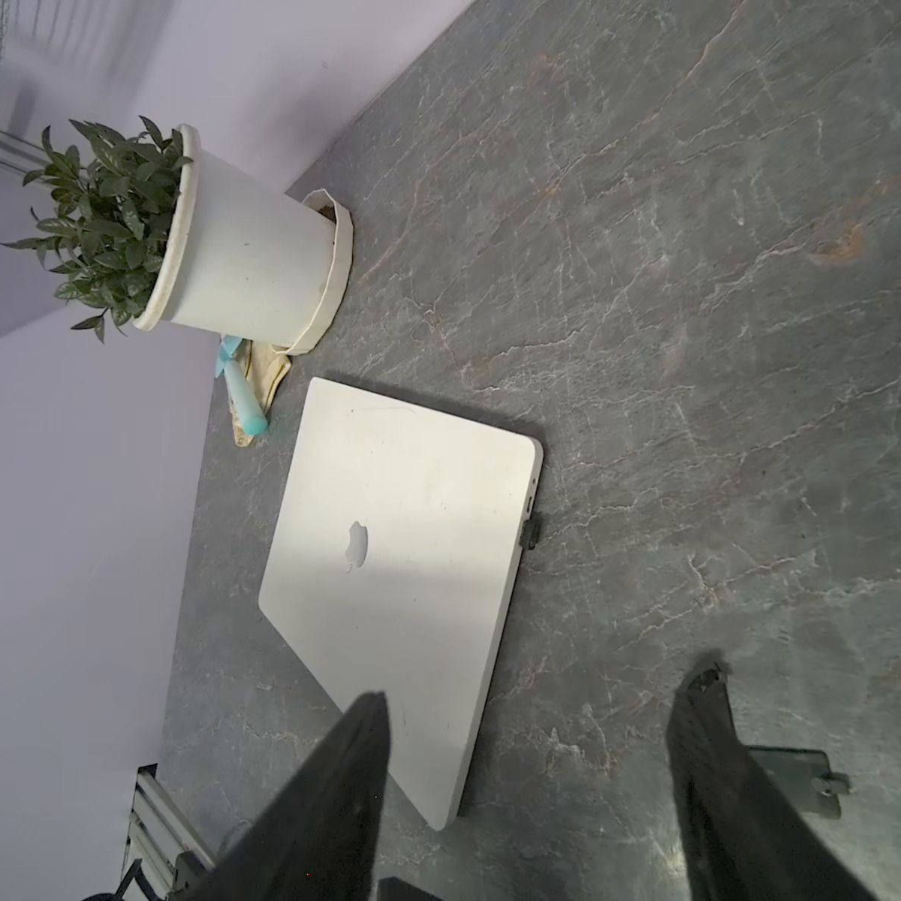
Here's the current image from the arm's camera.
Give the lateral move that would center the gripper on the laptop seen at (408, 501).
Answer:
Should be 0.085 m to the left.
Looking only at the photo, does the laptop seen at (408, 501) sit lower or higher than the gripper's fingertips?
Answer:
The laptop seen at (408, 501) is higher in the photo.
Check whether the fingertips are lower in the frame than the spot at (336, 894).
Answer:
No.
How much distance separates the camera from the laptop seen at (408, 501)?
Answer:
Somewhere near 0.360 m.
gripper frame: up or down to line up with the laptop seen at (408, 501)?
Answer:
You'd move down.
